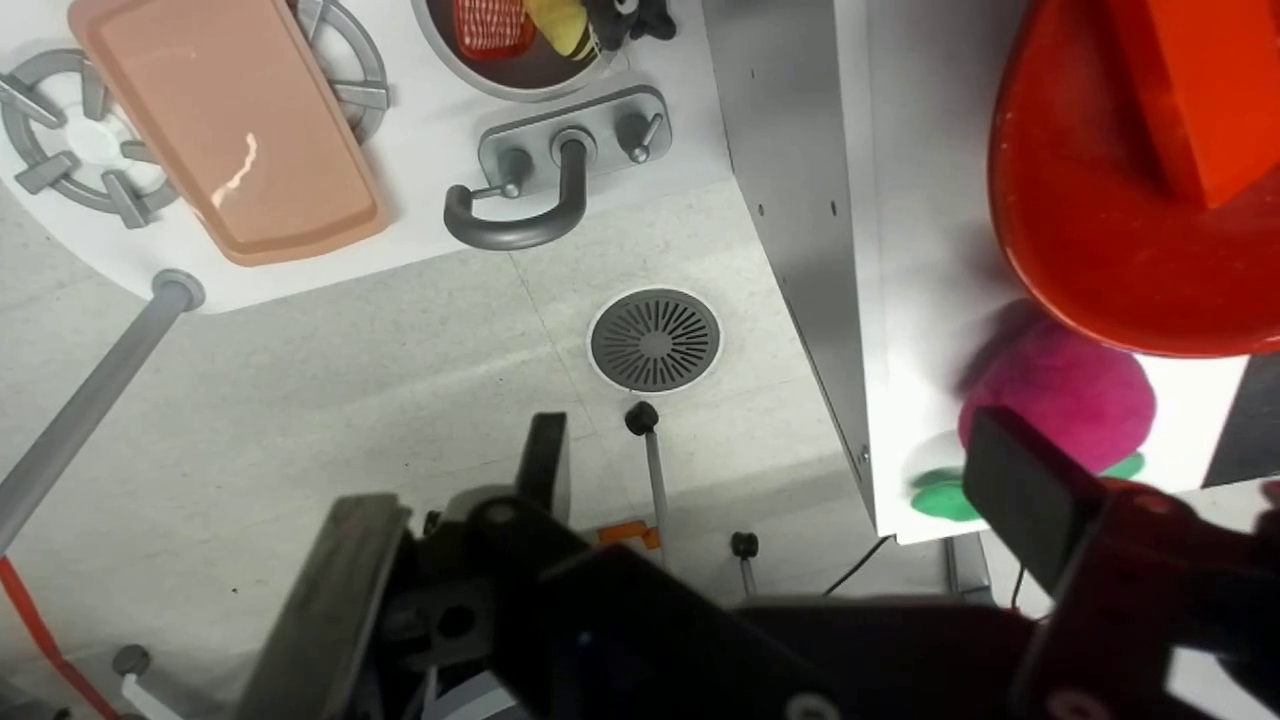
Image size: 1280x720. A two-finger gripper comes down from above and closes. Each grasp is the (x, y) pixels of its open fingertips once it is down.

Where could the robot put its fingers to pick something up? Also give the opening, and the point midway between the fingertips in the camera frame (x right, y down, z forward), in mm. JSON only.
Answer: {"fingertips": [[463, 174], [547, 261]], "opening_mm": 83, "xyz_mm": [-90, -96, 502]}

